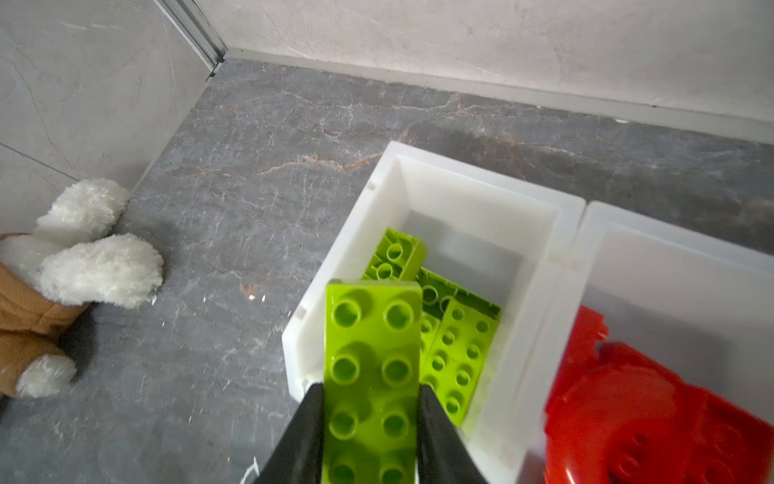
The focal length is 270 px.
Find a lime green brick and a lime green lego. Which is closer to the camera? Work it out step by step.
Lime green brick: at (455, 357), depth: about 17.0 cm
Lime green lego: at (372, 309), depth: about 8.5 cm
Depths: 8.5 < 17.0
Closer to the camera: lime green lego
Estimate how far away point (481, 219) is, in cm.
19.4
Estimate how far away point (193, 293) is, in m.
0.293
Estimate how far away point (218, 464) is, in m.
0.226
